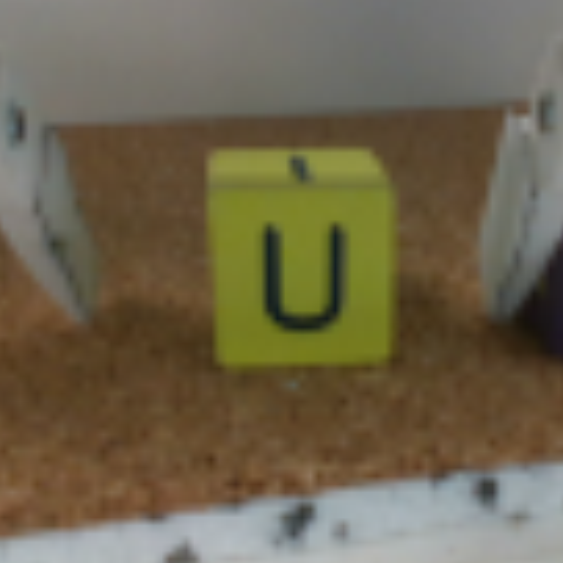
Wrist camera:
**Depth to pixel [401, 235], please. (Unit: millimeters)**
240

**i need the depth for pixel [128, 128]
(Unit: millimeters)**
373

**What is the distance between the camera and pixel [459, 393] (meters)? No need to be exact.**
0.16

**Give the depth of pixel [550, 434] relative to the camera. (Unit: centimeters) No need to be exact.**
14

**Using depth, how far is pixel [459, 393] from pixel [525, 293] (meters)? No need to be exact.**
0.03

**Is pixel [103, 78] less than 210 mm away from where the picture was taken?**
No.

